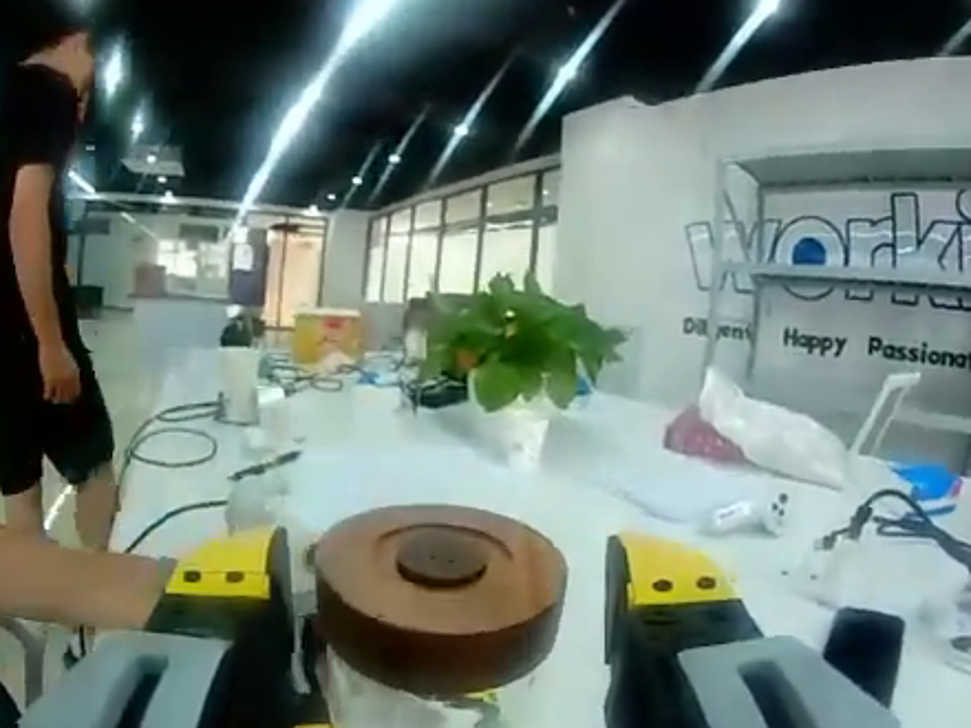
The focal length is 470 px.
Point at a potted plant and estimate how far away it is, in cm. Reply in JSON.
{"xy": [524, 345], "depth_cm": 79.2}
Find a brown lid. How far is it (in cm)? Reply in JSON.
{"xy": [440, 598], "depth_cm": 10.5}
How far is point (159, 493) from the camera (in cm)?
43.9
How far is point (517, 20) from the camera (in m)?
2.746
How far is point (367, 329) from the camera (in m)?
1.507
